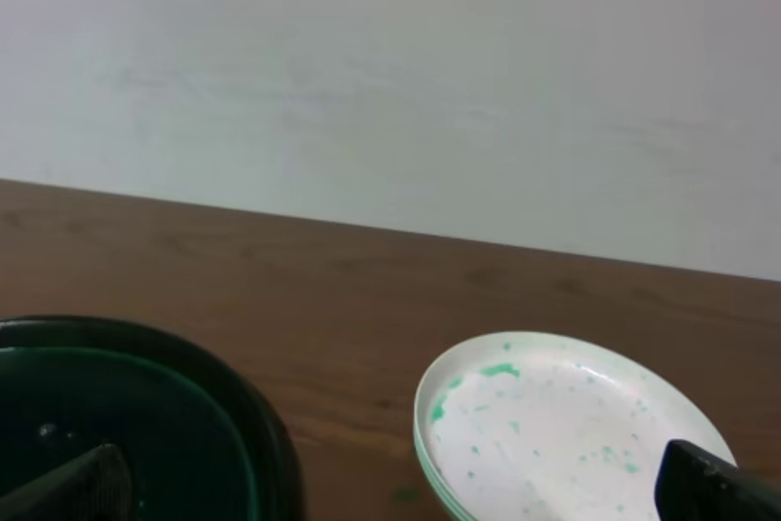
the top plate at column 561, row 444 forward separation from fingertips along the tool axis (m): 0.189
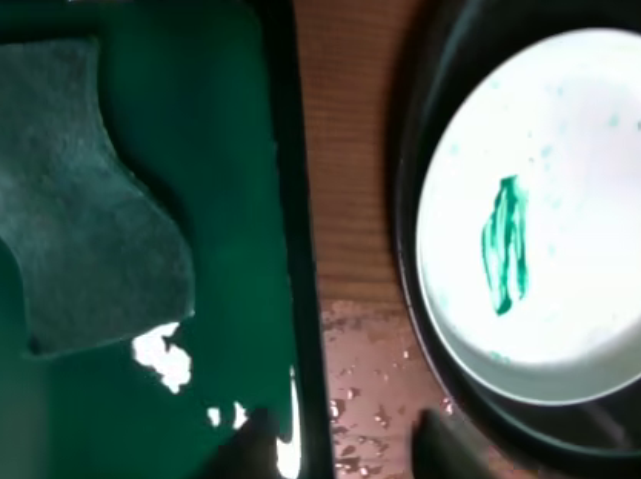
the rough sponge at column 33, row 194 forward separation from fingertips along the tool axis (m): 0.103
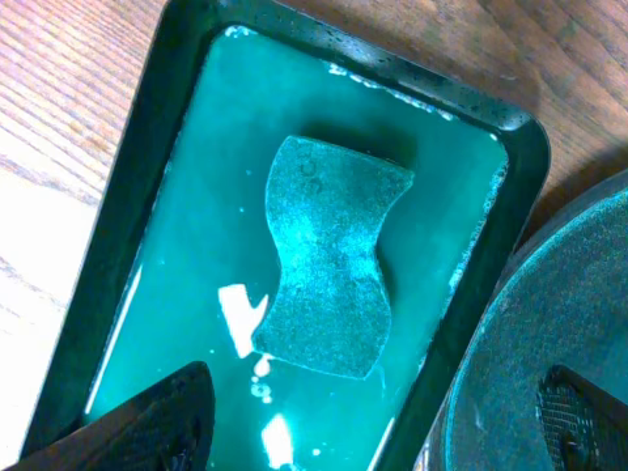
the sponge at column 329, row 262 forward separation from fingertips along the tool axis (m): 0.120
